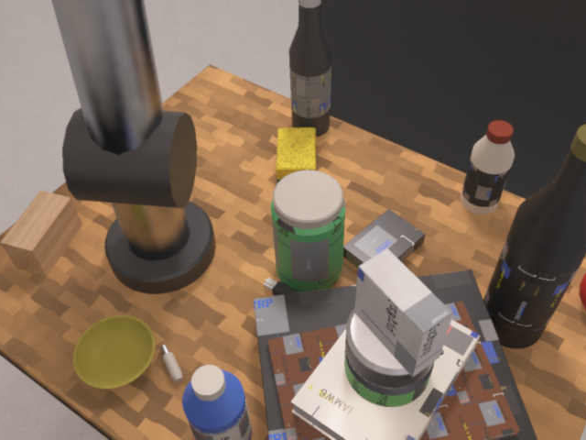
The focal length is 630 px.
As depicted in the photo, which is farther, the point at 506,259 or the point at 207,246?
the point at 207,246

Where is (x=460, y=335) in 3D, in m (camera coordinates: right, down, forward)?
(0.172, 0.119, 0.645)

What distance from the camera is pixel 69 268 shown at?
82.5 centimetres

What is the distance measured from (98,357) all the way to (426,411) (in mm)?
382

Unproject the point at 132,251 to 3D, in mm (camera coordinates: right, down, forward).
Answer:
(-202, 40, 792)

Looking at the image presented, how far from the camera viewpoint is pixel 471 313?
0.701 m

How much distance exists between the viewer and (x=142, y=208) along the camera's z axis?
709 mm

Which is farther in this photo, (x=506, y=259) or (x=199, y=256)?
(x=199, y=256)

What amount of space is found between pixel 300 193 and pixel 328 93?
0.272 meters

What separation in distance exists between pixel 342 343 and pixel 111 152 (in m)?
0.309

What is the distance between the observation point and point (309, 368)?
65.5 cm

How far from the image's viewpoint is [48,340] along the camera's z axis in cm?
75.8

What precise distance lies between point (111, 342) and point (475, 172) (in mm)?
503

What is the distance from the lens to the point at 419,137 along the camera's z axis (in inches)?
55.86

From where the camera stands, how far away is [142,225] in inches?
28.78

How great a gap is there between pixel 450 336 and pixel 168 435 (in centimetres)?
31.9

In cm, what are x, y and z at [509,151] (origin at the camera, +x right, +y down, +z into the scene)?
(27.2, -8.6, 78.7)

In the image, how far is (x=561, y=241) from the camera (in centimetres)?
58.2

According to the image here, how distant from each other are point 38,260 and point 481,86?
2.870 feet

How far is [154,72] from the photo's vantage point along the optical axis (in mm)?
629
